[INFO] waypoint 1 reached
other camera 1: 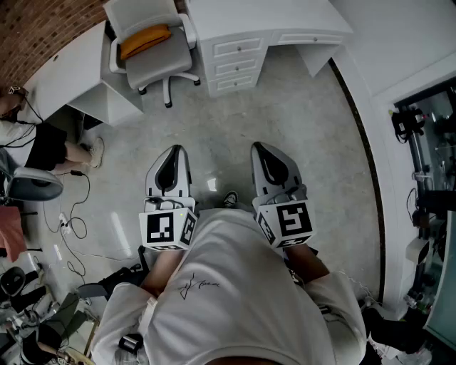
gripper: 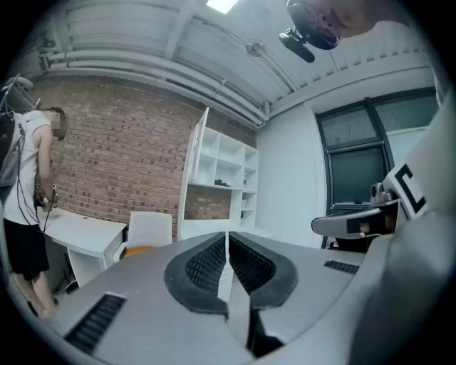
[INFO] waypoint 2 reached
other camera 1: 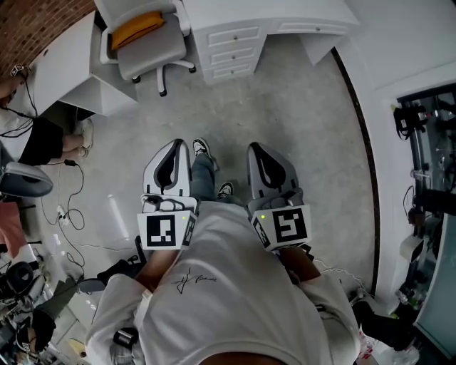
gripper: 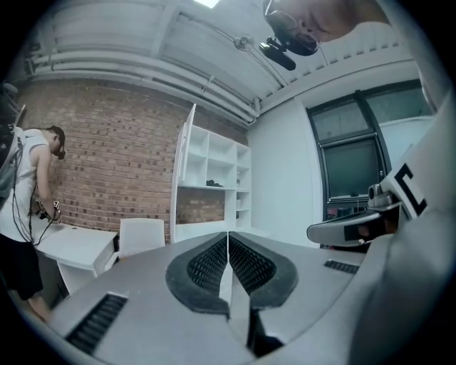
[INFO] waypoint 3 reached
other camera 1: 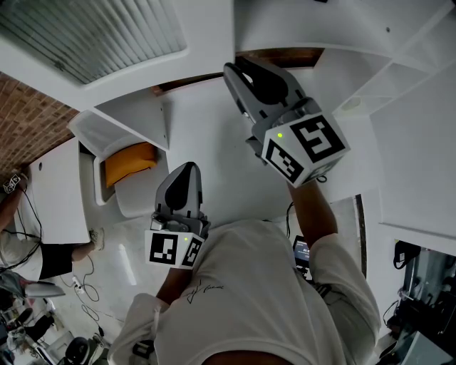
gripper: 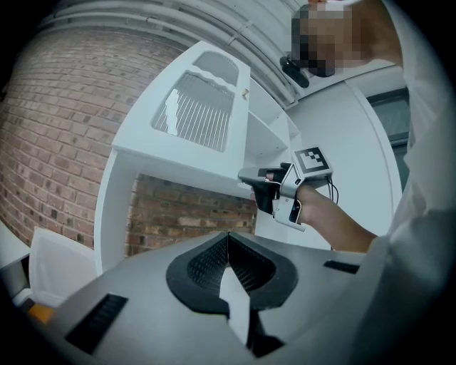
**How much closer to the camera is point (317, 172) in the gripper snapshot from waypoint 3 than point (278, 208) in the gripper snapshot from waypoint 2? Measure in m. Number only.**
1.32

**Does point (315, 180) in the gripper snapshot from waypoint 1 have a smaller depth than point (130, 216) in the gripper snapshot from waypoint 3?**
Nope.

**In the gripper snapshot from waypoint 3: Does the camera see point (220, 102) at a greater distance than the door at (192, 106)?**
Yep.

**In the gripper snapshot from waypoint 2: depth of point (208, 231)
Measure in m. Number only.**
1.14

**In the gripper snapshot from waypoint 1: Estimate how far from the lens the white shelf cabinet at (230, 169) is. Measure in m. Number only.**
1.60

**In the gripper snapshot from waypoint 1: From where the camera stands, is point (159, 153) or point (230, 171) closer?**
point (159, 153)

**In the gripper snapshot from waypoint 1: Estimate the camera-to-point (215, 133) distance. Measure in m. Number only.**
1.25

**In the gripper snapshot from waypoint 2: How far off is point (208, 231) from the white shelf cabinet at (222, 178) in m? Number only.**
0.74

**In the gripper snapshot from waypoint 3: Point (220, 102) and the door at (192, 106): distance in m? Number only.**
0.10

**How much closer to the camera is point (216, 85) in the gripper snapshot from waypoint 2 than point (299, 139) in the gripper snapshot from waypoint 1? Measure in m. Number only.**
0.26

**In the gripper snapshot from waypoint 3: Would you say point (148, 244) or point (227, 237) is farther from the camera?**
point (148, 244)

